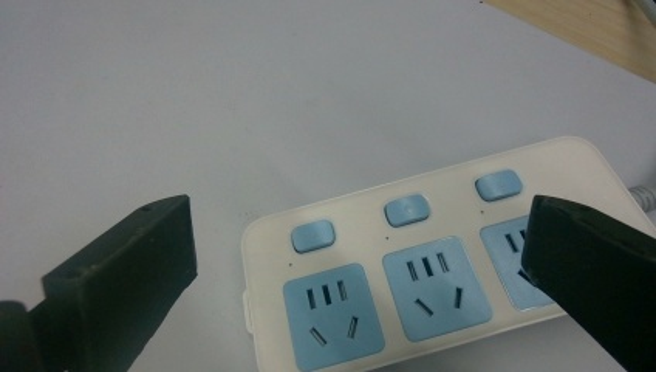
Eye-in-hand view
Prompt: Jaw opening for the blue switch?
Response: Roughly 11 millimeters

Prompt: Guess the length of the blue switch.
Response: Roughly 19 millimeters

Prompt: Guess how far the power strip is from the lens.
Response: Roughly 135 millimeters

Prompt: From this vantage point, how far off is the blue switch?
Response: Roughly 144 millimeters

Prompt: If I drew a straight line from the blue switch at x=406, y=210 to the power strip at x=433, y=262, how long would it be?
Response: Roughly 24 millimeters

